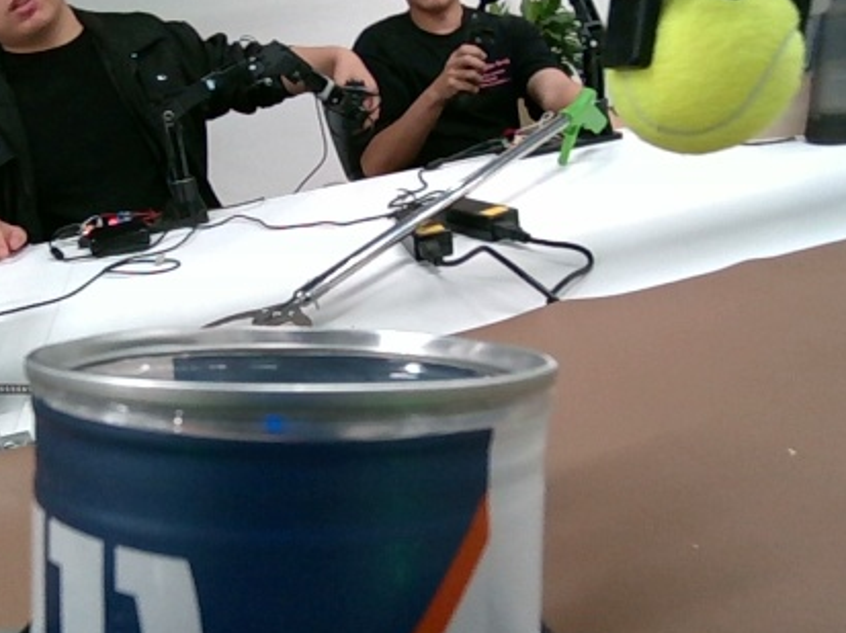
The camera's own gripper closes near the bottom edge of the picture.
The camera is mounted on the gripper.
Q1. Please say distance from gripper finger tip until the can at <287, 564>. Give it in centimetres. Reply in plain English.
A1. The Euclidean distance from the gripper fingertips to the can at <287, 564> is 8.8 cm.

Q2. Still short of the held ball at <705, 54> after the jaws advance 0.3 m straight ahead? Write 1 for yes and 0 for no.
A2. 0

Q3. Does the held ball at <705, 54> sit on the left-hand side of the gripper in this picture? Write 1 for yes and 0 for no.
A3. 0

